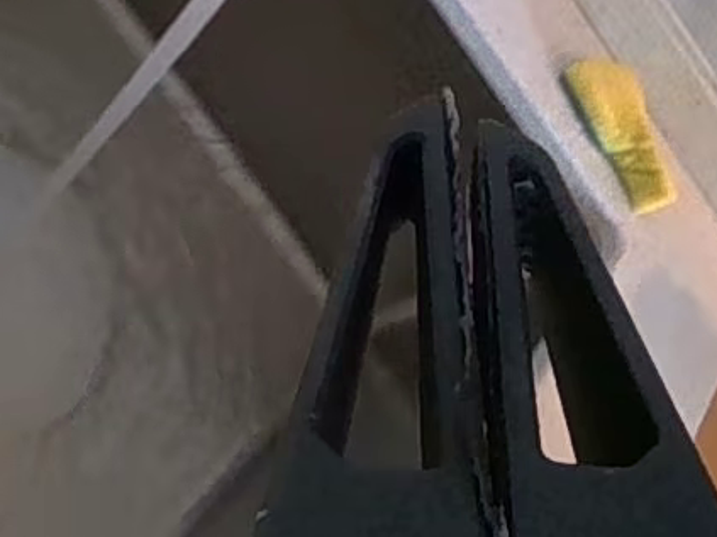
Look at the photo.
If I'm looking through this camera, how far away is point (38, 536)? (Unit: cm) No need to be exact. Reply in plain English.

The distance from the camera to point (38, 536) is 59 centimetres.

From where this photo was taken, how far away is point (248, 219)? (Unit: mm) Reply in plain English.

From the lens, point (248, 219) is about 760 millimetres away.

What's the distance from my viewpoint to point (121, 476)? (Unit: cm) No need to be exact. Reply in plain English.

The depth of point (121, 476) is 63 centimetres.

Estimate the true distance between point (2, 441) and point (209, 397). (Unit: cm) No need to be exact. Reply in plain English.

As the crow flies, point (2, 441) to point (209, 397) is 14 centimetres.

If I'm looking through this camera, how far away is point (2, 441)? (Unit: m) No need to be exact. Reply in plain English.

Looking through the camera, point (2, 441) is about 0.59 metres away.

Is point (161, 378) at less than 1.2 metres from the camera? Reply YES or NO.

YES

